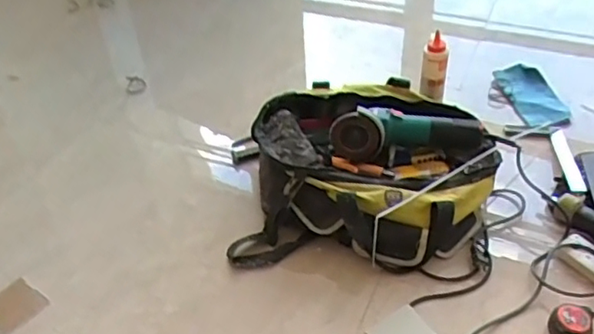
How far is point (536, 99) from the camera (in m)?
1.388
